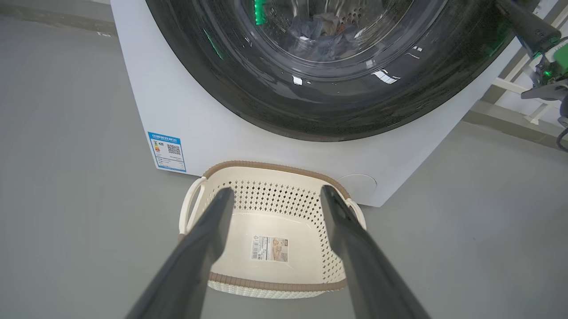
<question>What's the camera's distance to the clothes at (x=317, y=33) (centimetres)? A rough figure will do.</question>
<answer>31 centimetres</answer>
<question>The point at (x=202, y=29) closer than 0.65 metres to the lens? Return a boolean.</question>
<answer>true</answer>
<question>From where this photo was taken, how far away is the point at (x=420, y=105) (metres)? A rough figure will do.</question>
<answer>0.31 metres</answer>
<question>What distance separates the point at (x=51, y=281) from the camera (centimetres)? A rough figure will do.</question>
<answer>33 centimetres</answer>
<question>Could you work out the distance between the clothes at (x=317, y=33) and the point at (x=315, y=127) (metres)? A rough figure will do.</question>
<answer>0.14 metres</answer>
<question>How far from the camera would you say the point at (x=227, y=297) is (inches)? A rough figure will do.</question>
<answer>15 inches</answer>
